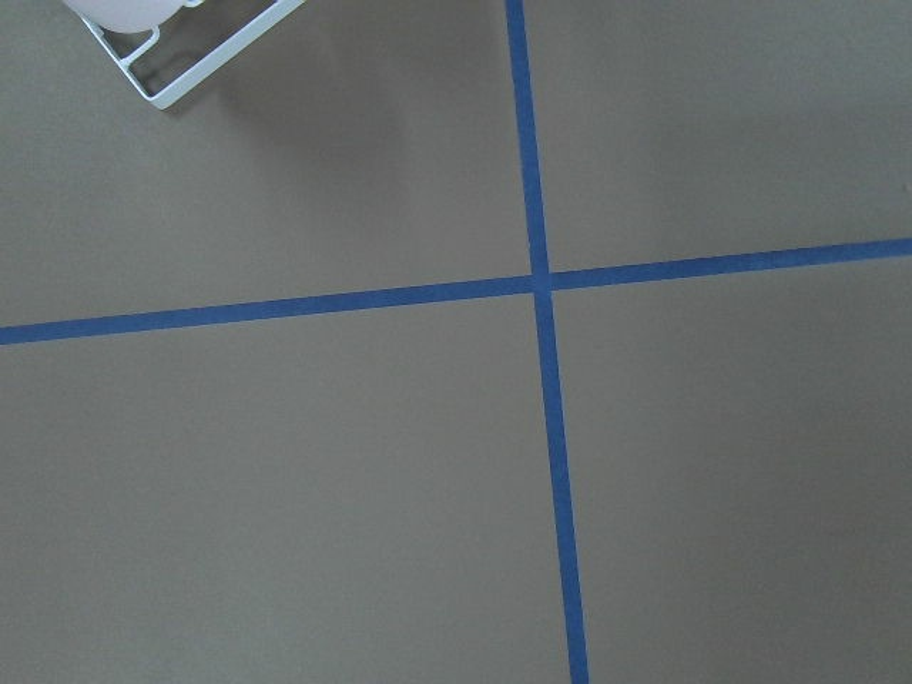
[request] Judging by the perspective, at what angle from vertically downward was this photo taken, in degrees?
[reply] 2 degrees
